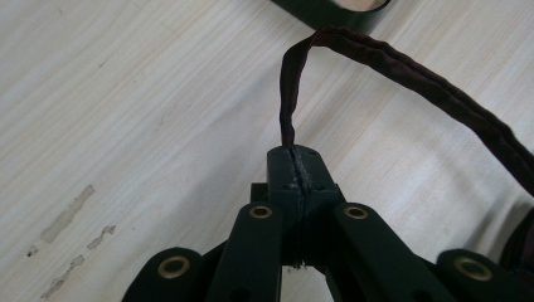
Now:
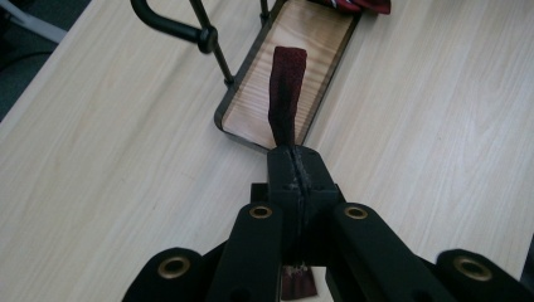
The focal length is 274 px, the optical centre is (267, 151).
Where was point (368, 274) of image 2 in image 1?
on the gripper
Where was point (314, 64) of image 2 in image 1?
out of view
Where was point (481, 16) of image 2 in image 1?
out of view
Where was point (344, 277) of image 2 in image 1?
on the gripper
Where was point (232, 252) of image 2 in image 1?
on the gripper
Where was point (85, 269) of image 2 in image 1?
out of view
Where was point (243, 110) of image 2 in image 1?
out of view
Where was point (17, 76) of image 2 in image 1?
out of view
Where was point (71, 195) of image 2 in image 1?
out of view
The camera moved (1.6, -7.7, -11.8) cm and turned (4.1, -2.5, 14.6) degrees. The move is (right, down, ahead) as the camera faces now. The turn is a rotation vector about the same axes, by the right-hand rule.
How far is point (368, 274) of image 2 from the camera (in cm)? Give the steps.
Same point in image 1: it moves with the camera, so can't triangulate
Depth by eye ≈ 5.4 cm
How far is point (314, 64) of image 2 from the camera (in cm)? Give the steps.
Same point in image 1: out of view, so can't triangulate
Depth by eye ≈ 31.2 cm
